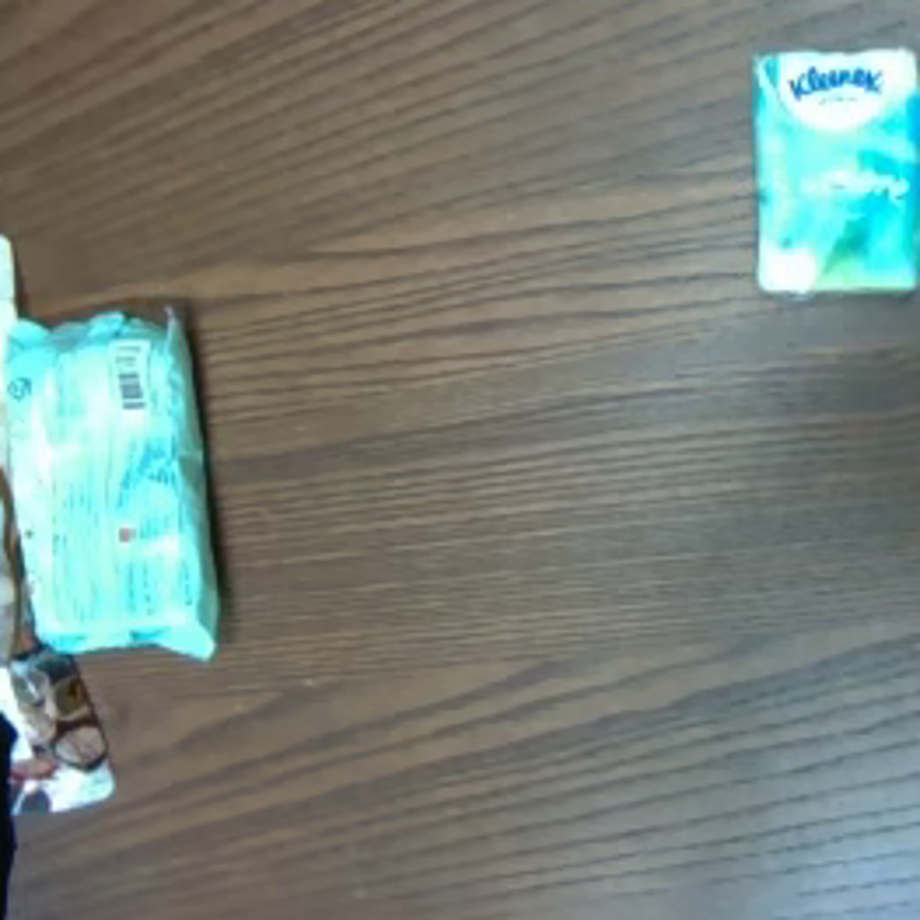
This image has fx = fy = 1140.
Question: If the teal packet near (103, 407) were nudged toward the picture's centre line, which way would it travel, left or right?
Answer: right

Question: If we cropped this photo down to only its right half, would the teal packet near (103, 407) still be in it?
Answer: no

